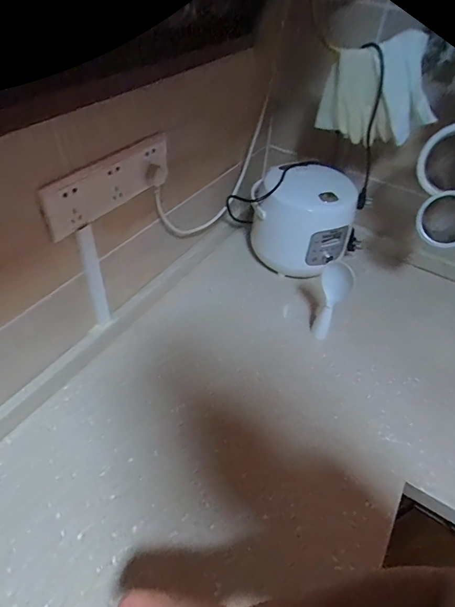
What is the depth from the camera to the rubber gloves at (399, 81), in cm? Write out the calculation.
Edge pixels: (315, 118), (437, 118)
Real size parallel to the image plane ~ 22.7 cm
Apparent size = 437 - 315 = 122 px
Focal length ~ 380 px
Depth = focal length * real size / apparent size = 380 * 22.7 / 122 = 70.7 cm
